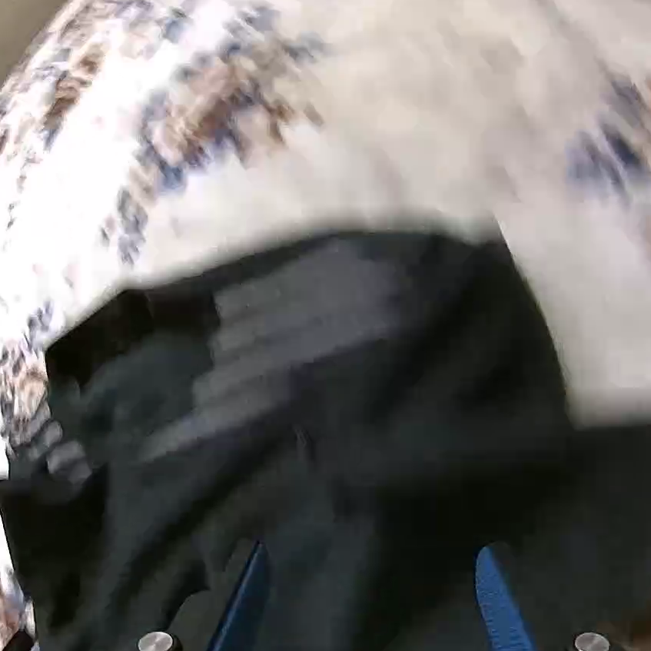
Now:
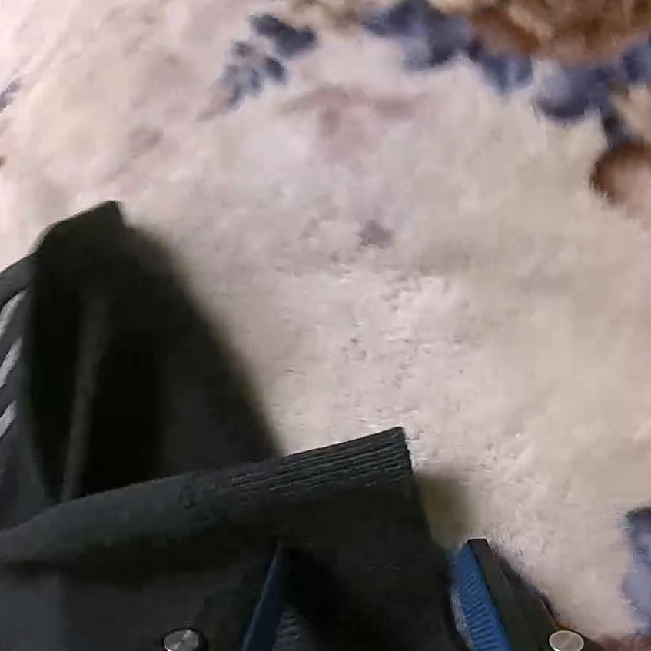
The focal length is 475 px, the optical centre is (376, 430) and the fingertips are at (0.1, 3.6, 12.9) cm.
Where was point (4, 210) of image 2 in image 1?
[325, 163]
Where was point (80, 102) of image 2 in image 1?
[422, 103]
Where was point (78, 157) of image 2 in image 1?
[427, 154]
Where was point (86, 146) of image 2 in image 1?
[436, 148]
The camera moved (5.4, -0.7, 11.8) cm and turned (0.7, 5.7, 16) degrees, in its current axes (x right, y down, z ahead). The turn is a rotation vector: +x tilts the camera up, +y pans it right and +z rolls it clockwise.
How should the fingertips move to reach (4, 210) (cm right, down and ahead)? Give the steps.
In image 1: (325, 163)
Lens distortion: too large to triangulate
Depth by eye: about 17.5 cm
Right of the camera: about -20.0 cm
Down from the camera: about -11.9 cm
Offset = (right, down, depth) - fingertips = (-20.0, -11.9, 17.5) - (0.1, 3.6, 12.9) = (-20.1, -15.5, 4.6) cm
Is that point where the fingertips would close? no
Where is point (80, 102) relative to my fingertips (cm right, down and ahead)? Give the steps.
In image 1: (422, 103)
Lens distortion: too large to triangulate
Depth by eye: about 16.3 cm
Right of the camera: about -15.2 cm
Down from the camera: about -16.8 cm
Offset = (right, down, depth) - fingertips = (-15.2, -16.8, 16.3) - (0.1, 3.6, 12.9) = (-15.3, -20.4, 3.4) cm
Is that point where the fingertips would close? no
